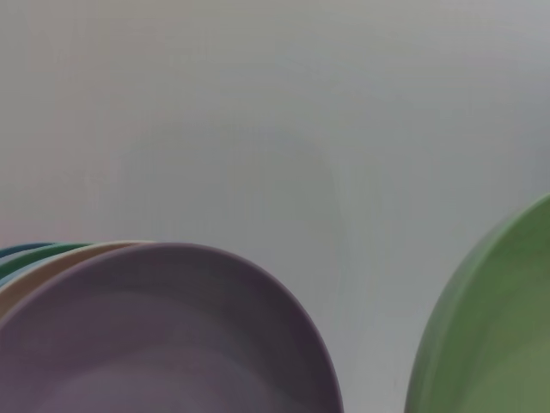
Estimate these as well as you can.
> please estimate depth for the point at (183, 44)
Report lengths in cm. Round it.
Roughly 45 cm
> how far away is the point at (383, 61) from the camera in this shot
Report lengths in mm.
Roughly 505 mm
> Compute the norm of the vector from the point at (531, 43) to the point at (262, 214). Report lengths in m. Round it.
Roughly 0.35 m
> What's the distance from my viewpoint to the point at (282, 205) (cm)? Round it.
Roughly 46 cm
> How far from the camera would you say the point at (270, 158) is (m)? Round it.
Roughly 0.46 m
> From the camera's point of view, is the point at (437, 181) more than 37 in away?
No
